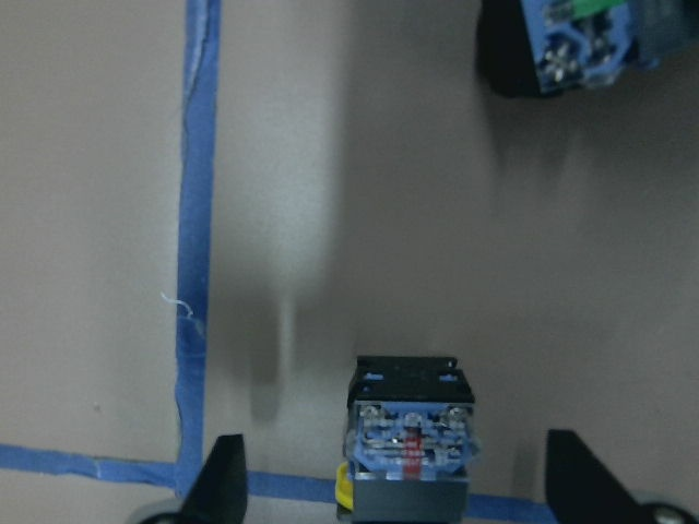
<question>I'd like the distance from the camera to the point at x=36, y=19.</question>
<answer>151mm</answer>
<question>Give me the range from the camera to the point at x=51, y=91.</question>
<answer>155mm</answer>
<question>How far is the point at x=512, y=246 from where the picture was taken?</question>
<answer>163mm</answer>
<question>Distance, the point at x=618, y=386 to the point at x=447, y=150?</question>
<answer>101mm</answer>
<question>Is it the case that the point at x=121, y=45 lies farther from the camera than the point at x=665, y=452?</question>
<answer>No</answer>
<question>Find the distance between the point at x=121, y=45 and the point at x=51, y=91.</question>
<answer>27mm</answer>
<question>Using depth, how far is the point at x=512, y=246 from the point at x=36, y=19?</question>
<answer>161mm</answer>
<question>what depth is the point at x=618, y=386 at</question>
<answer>173mm</answer>
